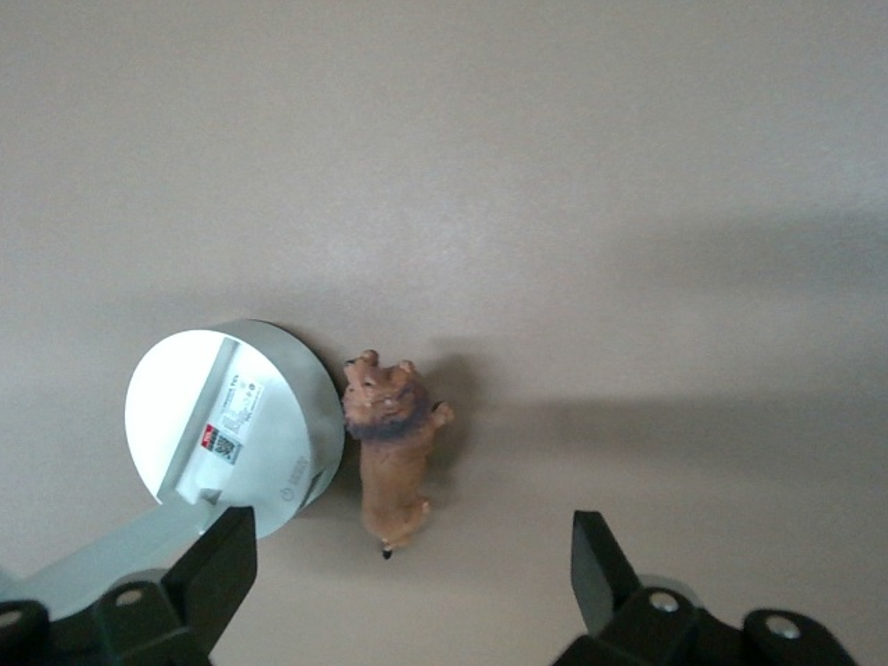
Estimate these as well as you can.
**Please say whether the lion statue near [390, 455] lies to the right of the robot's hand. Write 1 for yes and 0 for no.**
0

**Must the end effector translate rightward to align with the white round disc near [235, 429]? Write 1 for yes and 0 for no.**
0

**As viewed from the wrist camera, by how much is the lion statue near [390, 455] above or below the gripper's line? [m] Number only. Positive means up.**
+0.007

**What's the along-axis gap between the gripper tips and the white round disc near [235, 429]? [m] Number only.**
0.126

